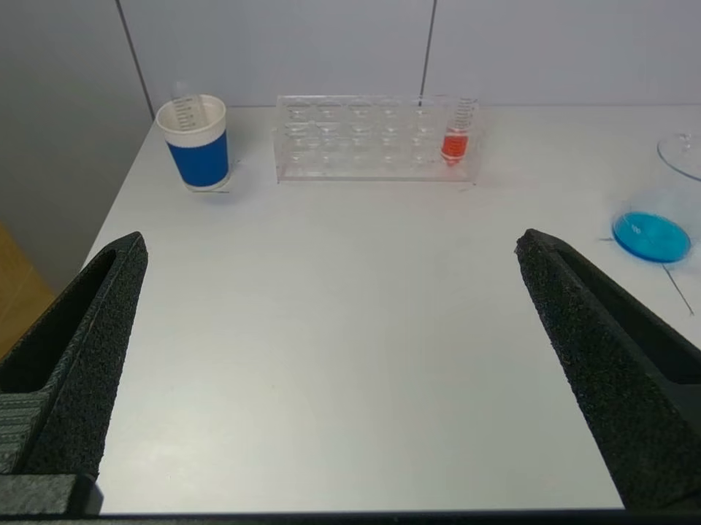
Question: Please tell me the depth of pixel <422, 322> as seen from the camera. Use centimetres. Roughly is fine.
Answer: 45

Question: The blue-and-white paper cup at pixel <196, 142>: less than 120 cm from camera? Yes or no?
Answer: yes

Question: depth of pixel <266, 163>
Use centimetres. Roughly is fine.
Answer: 61

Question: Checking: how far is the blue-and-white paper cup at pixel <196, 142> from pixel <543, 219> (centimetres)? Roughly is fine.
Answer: 39

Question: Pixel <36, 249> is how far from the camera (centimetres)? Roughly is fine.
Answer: 104

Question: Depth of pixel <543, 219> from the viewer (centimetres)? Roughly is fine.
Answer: 54

